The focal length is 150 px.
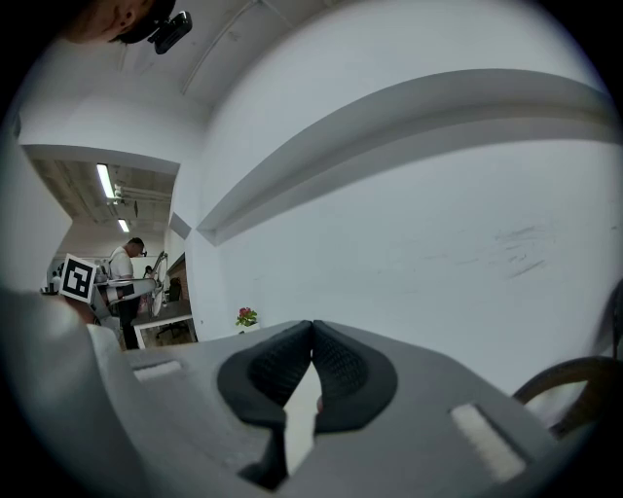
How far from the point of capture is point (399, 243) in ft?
1.30

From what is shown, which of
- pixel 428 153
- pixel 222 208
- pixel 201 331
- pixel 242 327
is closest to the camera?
pixel 428 153

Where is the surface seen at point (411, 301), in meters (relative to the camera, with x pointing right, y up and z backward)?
(0.286, -0.156, -0.369)

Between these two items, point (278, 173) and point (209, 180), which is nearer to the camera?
point (278, 173)

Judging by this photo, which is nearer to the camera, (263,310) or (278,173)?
(278,173)

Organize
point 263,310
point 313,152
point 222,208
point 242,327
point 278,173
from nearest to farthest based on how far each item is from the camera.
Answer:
point 313,152, point 278,173, point 242,327, point 263,310, point 222,208

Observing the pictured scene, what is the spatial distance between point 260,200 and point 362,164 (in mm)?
554

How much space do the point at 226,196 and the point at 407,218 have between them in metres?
0.81

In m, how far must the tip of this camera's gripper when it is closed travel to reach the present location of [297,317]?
0.56

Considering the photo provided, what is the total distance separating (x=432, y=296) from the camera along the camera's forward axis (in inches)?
13.25

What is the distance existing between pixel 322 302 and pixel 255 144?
712 mm

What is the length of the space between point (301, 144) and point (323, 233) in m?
0.33

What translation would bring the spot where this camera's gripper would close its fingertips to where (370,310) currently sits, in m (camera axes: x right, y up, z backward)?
(0.190, -0.151, -0.329)

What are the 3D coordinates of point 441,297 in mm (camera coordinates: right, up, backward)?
(357, -138, -322)

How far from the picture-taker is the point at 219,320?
1.01 metres

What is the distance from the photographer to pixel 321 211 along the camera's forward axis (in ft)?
1.79

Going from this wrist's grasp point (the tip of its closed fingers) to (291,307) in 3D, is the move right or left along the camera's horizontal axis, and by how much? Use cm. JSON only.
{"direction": "left", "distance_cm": 9.0}

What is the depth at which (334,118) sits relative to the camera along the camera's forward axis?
35.1cm

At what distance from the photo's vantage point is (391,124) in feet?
1.24

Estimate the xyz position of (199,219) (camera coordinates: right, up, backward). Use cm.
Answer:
(-86.8, 21.6, -94.1)

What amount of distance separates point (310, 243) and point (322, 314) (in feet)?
0.92

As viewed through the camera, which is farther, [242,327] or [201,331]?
[201,331]

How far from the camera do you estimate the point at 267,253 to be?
28.34 inches

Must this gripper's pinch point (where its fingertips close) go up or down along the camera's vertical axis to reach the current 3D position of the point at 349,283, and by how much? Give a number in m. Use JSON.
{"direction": "down", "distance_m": 0.068}

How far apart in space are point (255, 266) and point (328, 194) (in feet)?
1.78

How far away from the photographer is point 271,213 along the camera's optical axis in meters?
0.71

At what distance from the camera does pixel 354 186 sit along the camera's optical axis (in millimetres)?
475
